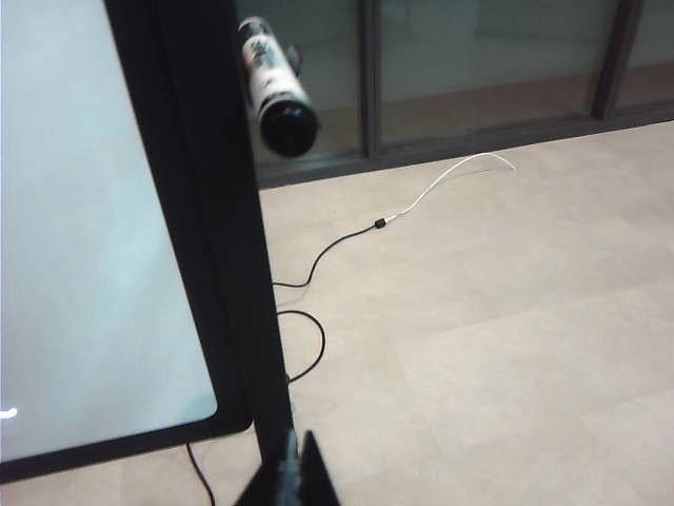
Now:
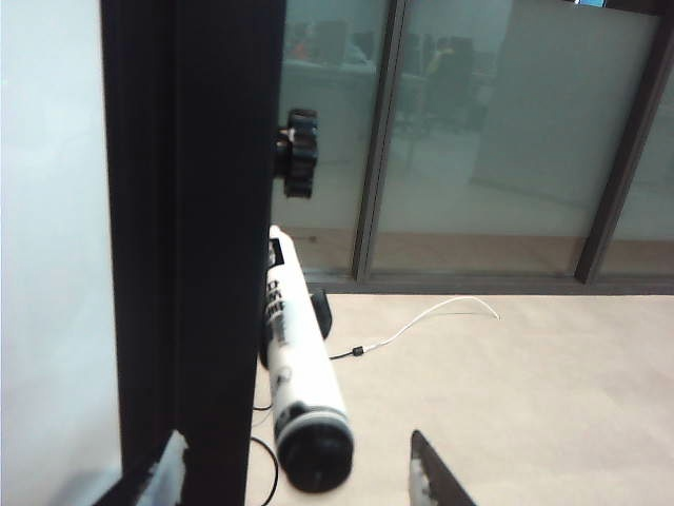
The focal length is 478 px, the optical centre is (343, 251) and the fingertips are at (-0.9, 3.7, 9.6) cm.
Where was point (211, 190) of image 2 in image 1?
out of view
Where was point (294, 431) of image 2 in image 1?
[269, 107]
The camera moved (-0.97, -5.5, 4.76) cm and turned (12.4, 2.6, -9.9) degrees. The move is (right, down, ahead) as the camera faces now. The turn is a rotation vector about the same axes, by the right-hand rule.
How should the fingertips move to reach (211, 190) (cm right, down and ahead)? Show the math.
Match in image 1: out of view, so can't triangulate
Depth by eye: about 10.4 cm
Right of the camera = (x - centre x) * depth / focal length = (211 - 343) * 10.4 / 478 = -2.9 cm
Down from the camera = (y - centre y) * depth / focal length = (190 - 251) * 10.4 / 478 = -1.3 cm
Offset = (right, down, depth) - fingertips = (-2.9, -1.3, 10.4) - (-0.9, 3.7, 9.6) = (-2.0, -5.0, 0.8) cm
Between the fingers? no
